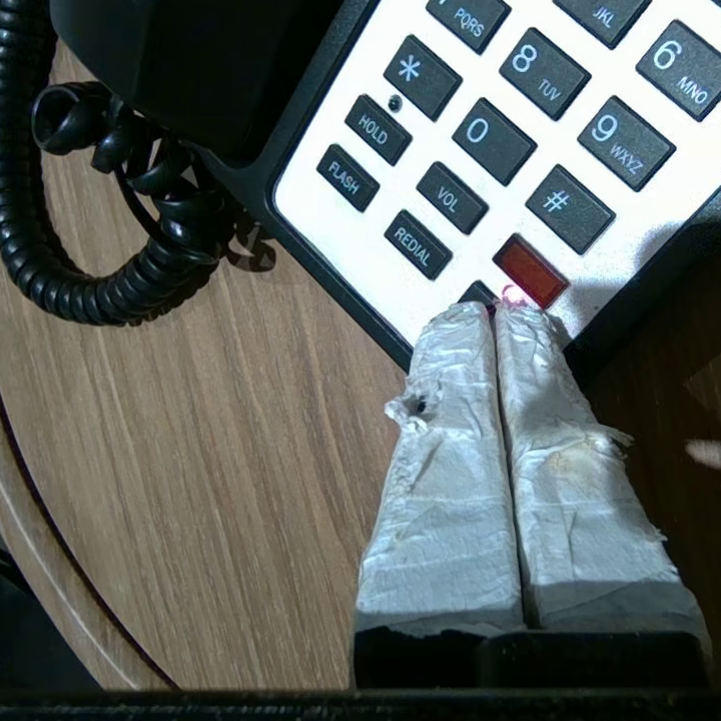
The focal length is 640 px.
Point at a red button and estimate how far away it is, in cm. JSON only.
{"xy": [523, 263], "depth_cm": 13.1}
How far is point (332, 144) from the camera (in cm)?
14.4
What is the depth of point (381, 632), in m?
0.07
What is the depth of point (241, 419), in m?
0.20
